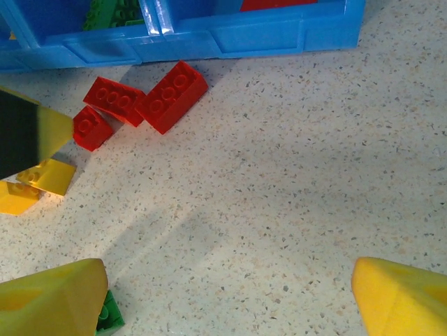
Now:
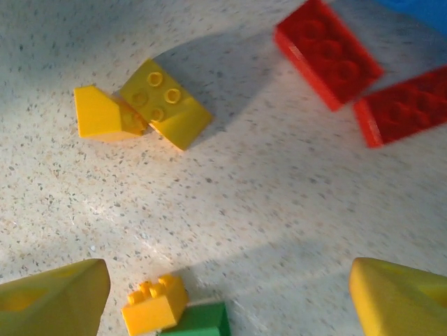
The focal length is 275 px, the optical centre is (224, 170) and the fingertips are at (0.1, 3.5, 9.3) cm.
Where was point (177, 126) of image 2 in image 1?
[50, 179]
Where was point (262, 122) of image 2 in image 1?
[103, 155]
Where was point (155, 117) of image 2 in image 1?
[30, 179]
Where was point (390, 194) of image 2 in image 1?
[190, 154]
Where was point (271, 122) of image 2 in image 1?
[108, 152]
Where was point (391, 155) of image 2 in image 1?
[180, 132]
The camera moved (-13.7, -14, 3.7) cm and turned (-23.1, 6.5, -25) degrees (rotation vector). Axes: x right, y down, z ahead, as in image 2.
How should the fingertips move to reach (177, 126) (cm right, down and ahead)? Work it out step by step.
In image 1: (50, 179)
Lens distortion: small
With the camera's turn undone = (50, 179) rotated by (23.1, -6.5, 25) degrees = (17, -42)
Disparity in y = -42 - 126 = -168 px
Pixels from centre = -42 - 170 = -212 px
Depth = (focal length * move down - pixels from centre * move ahead) / disparity = (275 * (-14) - (-212) * 3.7) / (-168) = (-3850 - (-784.4)) / (-168) = -3065.6 / (-168) = 18.2 cm
Right of the camera = (x - centre x) * depth / focal length = (177 - 224) * 18.2 / 275 = -3.1 cm
Down from the camera = (y - centre y) * depth / focal length = (126 - 170) * 18.2 / 275 = -2.9 cm
From the fingertips = (right, down, depth) - fingertips = (-3.1, -2.9, 18.2) - (0.1, 3.5, 9.3) = (-3.2, -6.4, 8.9) cm
Between the fingers? no
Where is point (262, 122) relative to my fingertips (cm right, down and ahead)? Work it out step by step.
In image 1: (103, 155)
Lens distortion: small
With the camera's turn undone = (103, 155) rotated by (23.1, -6.5, 25) degrees = (90, -40)
Disparity in x = 90 - 262 = -172 px
Pixels from centre = 90 - 224 = -134 px
Depth = (focal length * move right - pixels from centre * move ahead) / disparity = (275 * (-13.7) - (-134) * 3.7) / (-172) = (-3767.5 - (-495.8)) / (-172) = -3271.7 / (-172) = 19.0 cm
Right of the camera = (x - centre x) * depth / focal length = (262 - 224) * 19.0 / 275 = 2.6 cm
Down from the camera = (y - centre y) * depth / focal length = (122 - 170) * 19.0 / 275 = -3.3 cm
From the fingertips = (right, down, depth) - fingertips = (2.6, -3.3, 19.0) - (0.1, 3.5, 9.3) = (2.5, -6.8, 9.7) cm
Between the fingers? no
